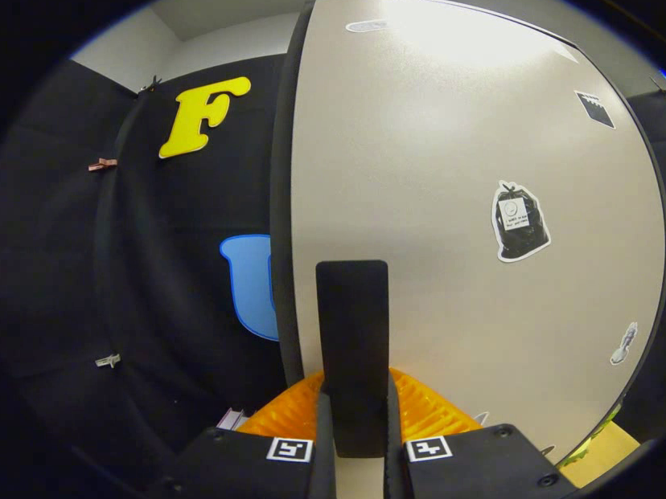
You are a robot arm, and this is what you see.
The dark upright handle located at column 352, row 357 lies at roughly 4.4 inches from the camera.
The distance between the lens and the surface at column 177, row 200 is 25.1 inches.
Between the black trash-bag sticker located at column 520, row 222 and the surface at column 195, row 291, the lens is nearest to the black trash-bag sticker located at column 520, row 222.
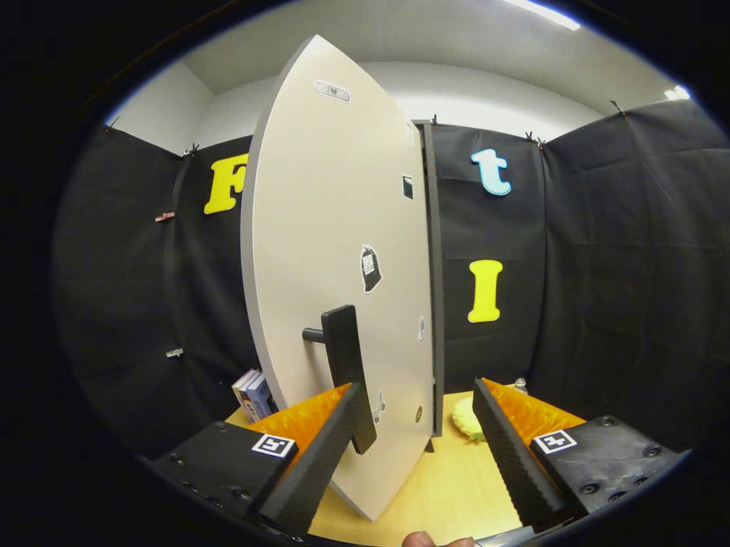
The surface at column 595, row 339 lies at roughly 23.3 inches from the camera.
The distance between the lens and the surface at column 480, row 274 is 39.7 inches.
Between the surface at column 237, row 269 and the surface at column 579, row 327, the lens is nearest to the surface at column 579, row 327.
